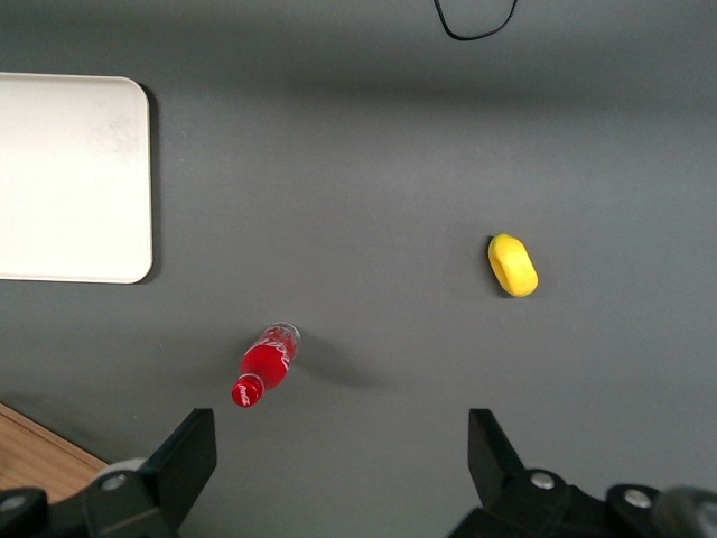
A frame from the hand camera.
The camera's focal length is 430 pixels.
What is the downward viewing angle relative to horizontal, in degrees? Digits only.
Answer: 83
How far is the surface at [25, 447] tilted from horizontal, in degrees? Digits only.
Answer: 83
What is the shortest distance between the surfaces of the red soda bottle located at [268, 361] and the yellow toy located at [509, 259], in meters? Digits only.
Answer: 0.27
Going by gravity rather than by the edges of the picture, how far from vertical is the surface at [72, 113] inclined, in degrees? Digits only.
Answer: 90
